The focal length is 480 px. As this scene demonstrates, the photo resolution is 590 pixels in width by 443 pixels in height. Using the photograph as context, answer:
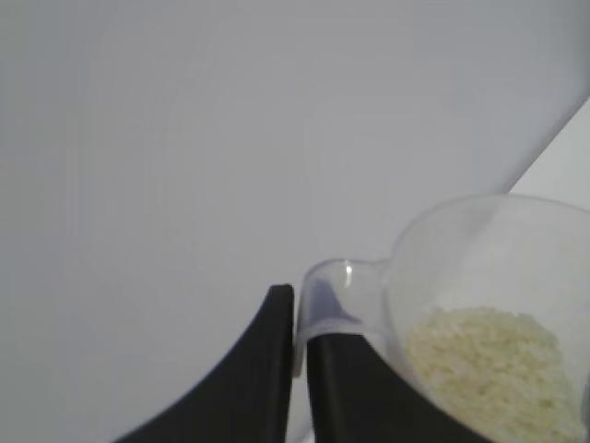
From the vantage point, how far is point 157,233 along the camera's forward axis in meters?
0.415

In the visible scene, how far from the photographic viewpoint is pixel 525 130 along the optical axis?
0.653m

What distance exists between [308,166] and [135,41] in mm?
195

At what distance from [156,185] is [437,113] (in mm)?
344

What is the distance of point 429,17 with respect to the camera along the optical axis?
55.8 cm

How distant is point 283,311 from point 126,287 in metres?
0.339

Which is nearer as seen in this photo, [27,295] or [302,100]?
[27,295]

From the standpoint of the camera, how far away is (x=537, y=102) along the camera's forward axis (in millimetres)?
664

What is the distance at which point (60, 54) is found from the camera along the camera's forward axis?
0.371 meters

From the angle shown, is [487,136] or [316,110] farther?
[487,136]

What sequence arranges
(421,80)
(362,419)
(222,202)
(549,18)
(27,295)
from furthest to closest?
1. (549,18)
2. (421,80)
3. (222,202)
4. (27,295)
5. (362,419)

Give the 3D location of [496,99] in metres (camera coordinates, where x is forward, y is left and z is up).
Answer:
(0.622, -0.254, 0.143)

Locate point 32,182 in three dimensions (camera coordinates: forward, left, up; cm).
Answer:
(37.1, 20.7, 2.1)

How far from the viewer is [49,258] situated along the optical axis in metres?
0.379

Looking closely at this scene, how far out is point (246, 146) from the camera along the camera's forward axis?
0.451 meters

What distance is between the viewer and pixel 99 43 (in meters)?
0.383

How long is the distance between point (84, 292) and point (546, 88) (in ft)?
2.084

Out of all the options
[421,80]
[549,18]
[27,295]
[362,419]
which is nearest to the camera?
[362,419]

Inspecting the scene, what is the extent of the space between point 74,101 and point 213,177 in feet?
0.417

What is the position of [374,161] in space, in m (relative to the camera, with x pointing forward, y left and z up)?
(0.529, -0.082, 0.052)

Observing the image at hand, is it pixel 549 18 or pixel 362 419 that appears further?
pixel 549 18

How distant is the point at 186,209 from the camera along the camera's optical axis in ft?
1.396

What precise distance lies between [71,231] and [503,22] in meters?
0.567
